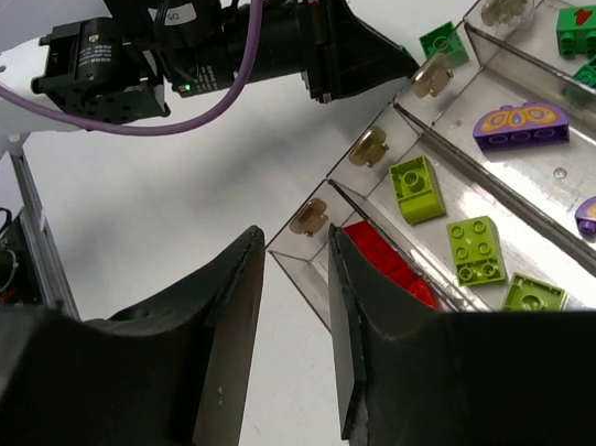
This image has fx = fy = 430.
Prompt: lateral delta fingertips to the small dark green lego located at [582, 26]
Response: 19.8 centimeters to the right

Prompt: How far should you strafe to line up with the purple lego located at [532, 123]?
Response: 16.0 centimeters to the right

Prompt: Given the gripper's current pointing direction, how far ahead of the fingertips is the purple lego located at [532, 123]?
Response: 14.8 centimeters

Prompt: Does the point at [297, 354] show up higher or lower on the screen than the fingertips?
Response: lower

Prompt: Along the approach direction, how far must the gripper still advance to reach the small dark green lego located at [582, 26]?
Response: 20.4 centimeters

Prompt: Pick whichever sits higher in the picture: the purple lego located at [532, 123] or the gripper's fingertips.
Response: the purple lego located at [532, 123]

